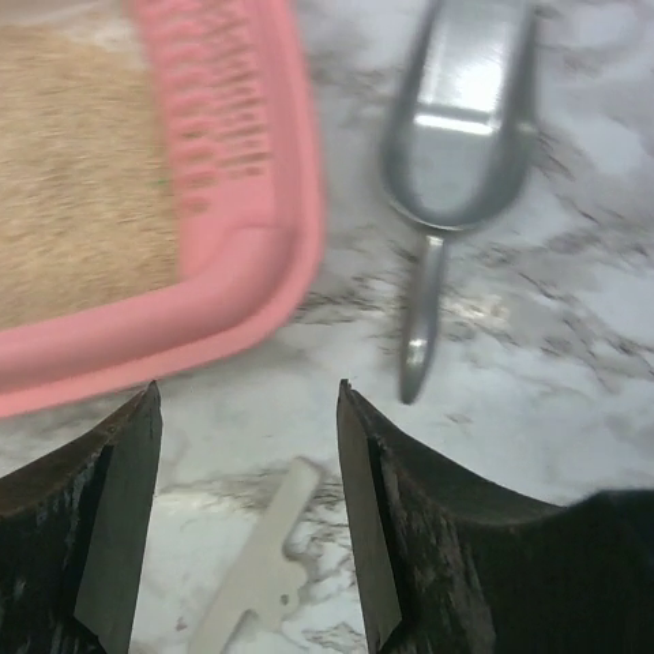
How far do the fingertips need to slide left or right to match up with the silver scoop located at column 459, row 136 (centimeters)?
12.2 cm to the right.

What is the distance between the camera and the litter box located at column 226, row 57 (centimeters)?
25.2 cm.

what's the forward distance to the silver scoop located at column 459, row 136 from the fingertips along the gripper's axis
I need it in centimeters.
21.3 cm.

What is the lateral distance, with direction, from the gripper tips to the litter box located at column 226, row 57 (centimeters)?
1.3 cm to the left.

